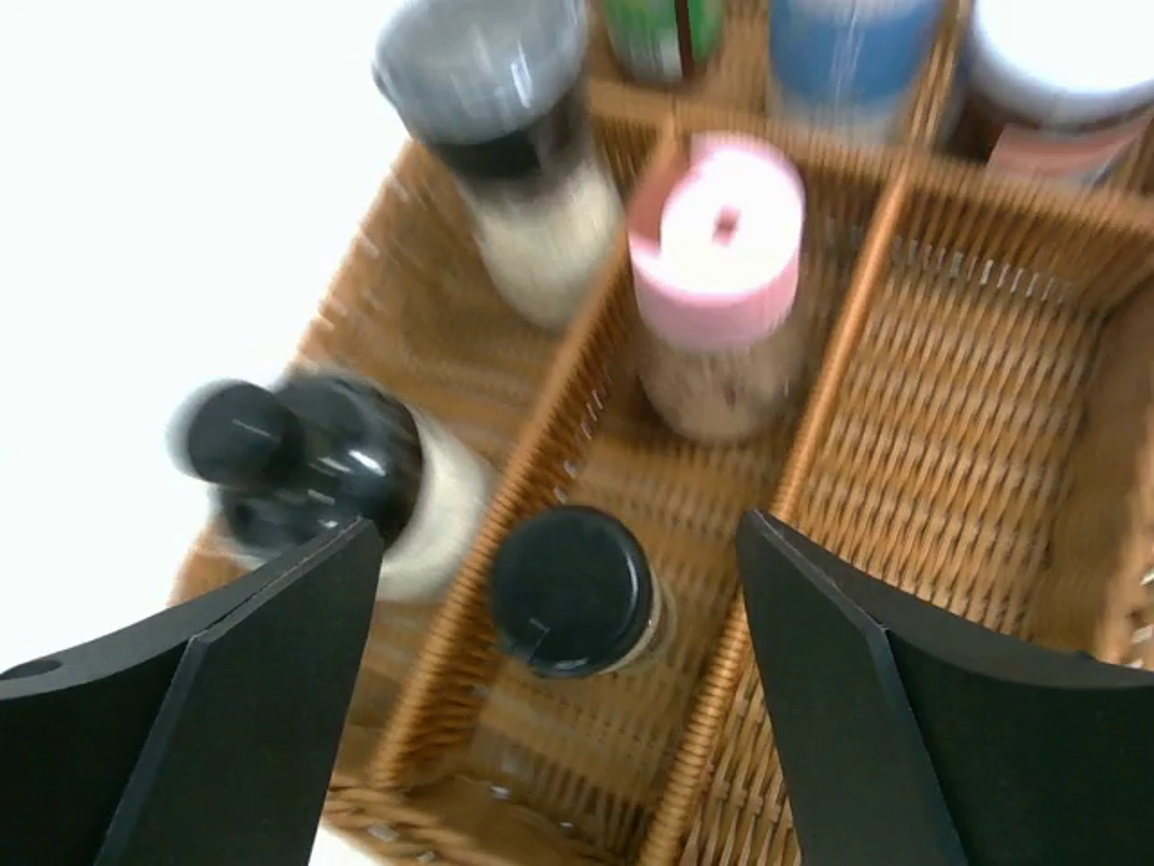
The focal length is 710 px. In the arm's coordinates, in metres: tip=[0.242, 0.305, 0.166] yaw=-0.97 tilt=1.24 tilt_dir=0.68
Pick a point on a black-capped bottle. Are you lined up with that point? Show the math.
Black-capped bottle: pixel (574, 587)
Going straight down, the gripper lands at: (591, 560)
Gap right in the image ~ -0.005 m
Gap up in the image ~ -0.007 m
Image right, in the arm's axes = (cos(yaw), sin(yaw)) = (cos(-0.97), sin(-0.97)) = (0.565, -0.825)
Image up, in the arm's axes = (-sin(yaw), cos(yaw)) = (0.825, 0.565)
Move = gap right * image right + gap up * image up = -0.005 * (0.565, -0.825) + (-0.007) * (0.825, 0.565) = (-0.009, 0.000) m
New position = tip + move = (0.242, 0.305) + (-0.009, 0.000) = (0.233, 0.305) m
Distance to move = sqrt((-0.009)**2 + 0.000**2) = 0.009 m
Lined up (within 0.02 m)? 0.009 < 0.02, so yes
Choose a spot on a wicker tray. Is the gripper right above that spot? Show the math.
Wicker tray: pixel (853, 331)
Going straight down, the gripper lands at: (591, 560)
Gap right in the image ~ 0.080 m
Gap up in the image ~ 0.082 m
Image right, in the arm's axes = (cos(yaw), sin(yaw)) = (cos(-0.97), sin(-0.97)) = (0.565, -0.825)
Image up, in the arm's axes = (-sin(yaw), cos(yaw)) = (0.825, 0.565)
Move = gap right * image right + gap up * image up = 0.080 * (0.565, -0.825) + 0.082 * (0.825, 0.565) = (0.113, -0.020) m
New position = tip + move = (0.242, 0.305) + (0.113, -0.020) = (0.355, 0.285) m
Distance to move = sqrt(0.113**2 + (-0.020)**2) = 0.115 m
Lined up (within 0.02 m)? 0.115 >= 0.02, so no
